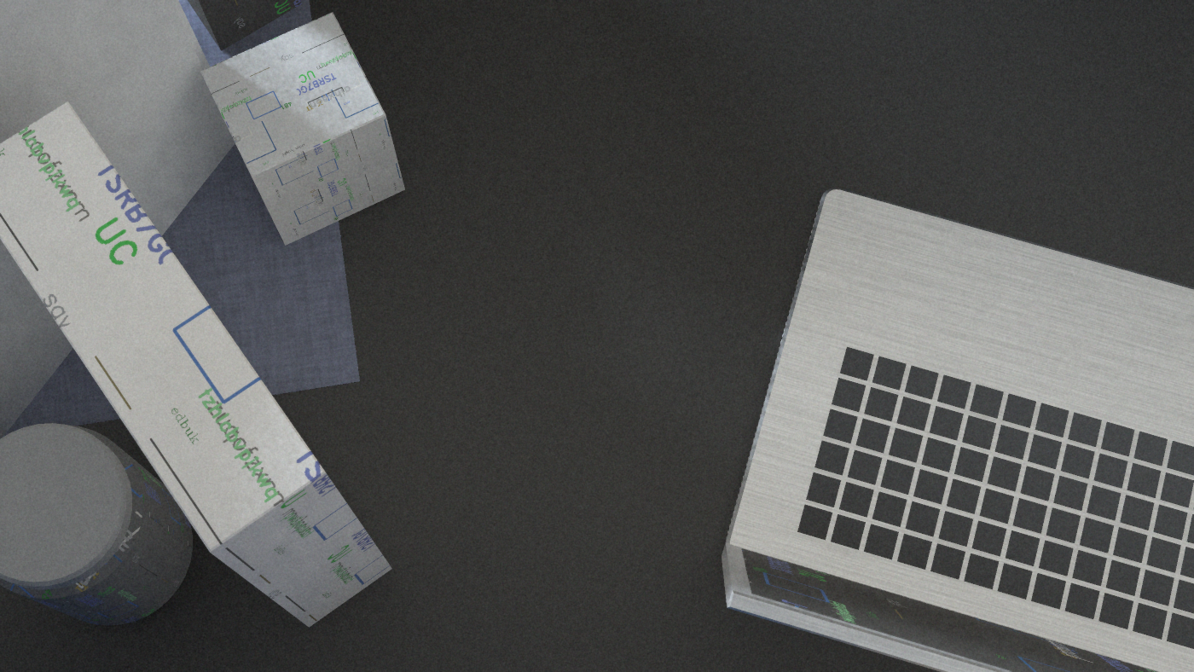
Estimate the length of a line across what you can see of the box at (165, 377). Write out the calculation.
Real size ≈ 5.5 cm
Edge pixels: (116, 412), (229, 334)
Apparent size = √((229 − 116)² + (412 − 334)²) = 137 px
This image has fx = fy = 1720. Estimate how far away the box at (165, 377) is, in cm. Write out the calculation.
Distance = focal length × real size / apparent size = 1720 × 5.5 / 137 = 69.1 cm
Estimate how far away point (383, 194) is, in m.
1.009
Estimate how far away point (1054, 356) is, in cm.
98.6
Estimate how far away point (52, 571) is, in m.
0.814
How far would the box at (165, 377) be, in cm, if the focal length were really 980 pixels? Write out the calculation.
Distance = focal length × real size / apparent size = 980 × 5.5 / 137 = 39.3 cm
